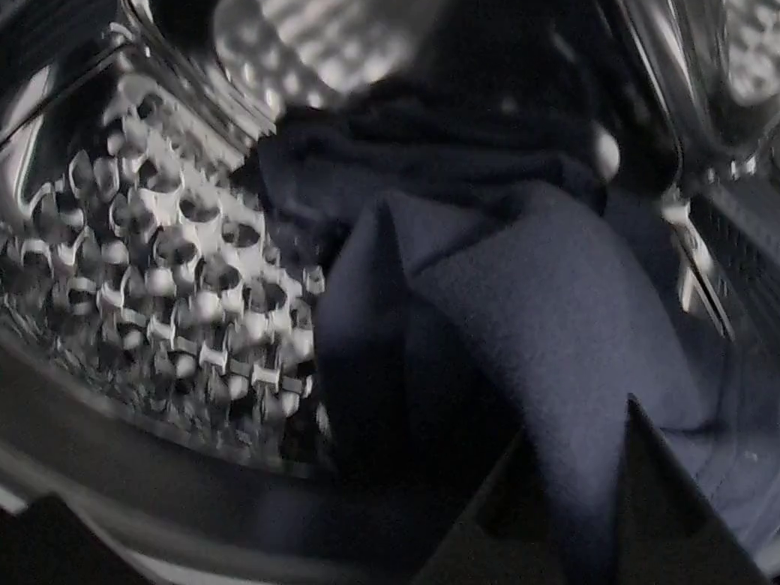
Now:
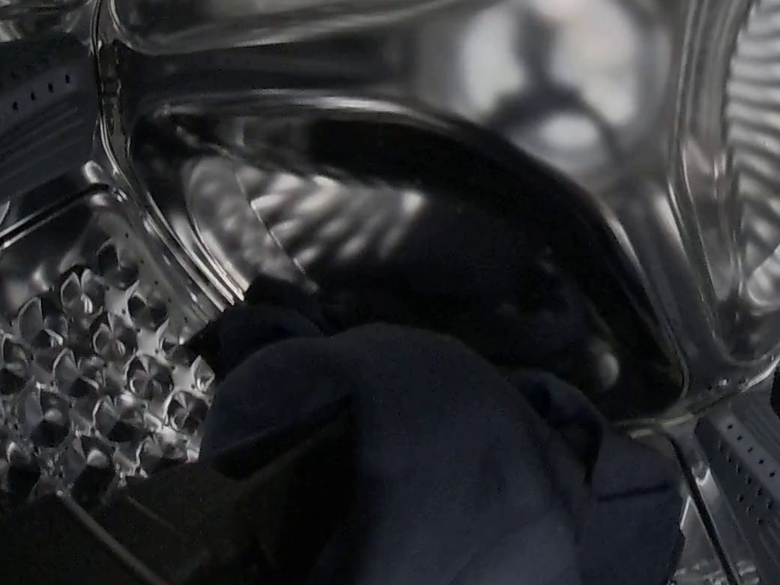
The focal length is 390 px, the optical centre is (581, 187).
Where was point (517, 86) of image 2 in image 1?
out of view
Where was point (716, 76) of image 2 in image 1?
out of view
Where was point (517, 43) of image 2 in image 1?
out of view
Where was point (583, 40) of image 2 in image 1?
out of view
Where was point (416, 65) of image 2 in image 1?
out of view
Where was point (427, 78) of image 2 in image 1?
out of view
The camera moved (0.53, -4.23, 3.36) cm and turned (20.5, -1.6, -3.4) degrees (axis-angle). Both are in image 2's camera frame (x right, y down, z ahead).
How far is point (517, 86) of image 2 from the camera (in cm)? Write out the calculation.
Match in image 1: out of view, so can't triangulate
Estimated depth: about 14.6 cm
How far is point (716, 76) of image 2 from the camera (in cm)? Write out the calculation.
Match in image 1: out of view, so can't triangulate
Estimated depth: about 15.7 cm
